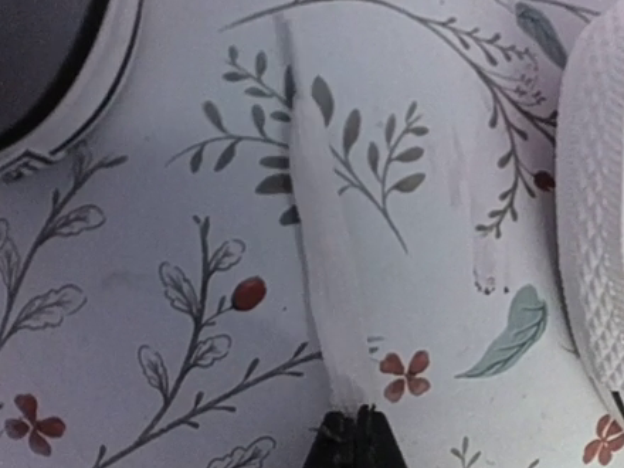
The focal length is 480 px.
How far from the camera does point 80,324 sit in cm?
9.2

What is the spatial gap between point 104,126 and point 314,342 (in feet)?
0.206

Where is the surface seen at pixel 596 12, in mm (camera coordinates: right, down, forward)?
(84, -64, 114)

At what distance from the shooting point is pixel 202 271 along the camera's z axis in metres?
0.097

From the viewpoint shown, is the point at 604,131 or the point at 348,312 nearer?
the point at 604,131

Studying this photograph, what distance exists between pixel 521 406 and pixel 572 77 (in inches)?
3.12

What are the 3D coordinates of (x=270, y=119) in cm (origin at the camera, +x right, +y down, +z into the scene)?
(-0.9, -2.4, 9.9)

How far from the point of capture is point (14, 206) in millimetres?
90

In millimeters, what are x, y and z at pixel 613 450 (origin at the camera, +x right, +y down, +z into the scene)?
(85, 65, 112)

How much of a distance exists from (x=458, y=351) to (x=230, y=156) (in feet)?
0.217

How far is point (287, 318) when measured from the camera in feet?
0.325

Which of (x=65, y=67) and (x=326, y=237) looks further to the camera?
(x=326, y=237)

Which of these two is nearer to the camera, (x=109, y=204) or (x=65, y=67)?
(x=65, y=67)

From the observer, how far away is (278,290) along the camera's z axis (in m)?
0.099

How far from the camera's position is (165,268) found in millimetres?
95

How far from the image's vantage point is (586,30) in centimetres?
9.1

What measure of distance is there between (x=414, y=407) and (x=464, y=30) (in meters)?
0.090

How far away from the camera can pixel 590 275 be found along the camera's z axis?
0.294 ft

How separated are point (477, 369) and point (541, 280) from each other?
2.7cm

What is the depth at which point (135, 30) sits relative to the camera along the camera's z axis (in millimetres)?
95

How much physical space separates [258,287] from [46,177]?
0.051m
